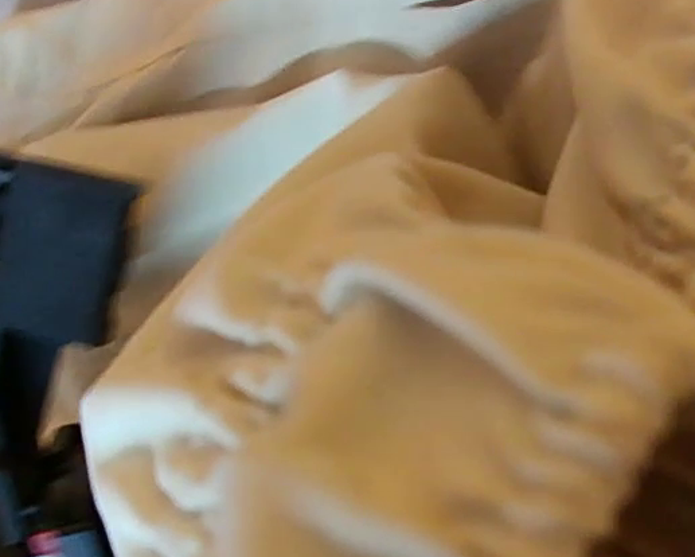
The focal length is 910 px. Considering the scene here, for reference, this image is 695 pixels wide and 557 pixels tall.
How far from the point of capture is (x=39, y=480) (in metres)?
0.20

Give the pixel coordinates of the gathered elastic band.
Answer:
(678,380)

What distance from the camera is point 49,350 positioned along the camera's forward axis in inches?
8.26

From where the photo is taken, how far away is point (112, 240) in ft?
0.68

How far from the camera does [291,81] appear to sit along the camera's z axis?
0.25 meters

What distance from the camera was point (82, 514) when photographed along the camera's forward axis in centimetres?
19.5

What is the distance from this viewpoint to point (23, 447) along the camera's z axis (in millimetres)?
210

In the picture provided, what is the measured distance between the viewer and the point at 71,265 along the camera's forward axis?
0.676 feet
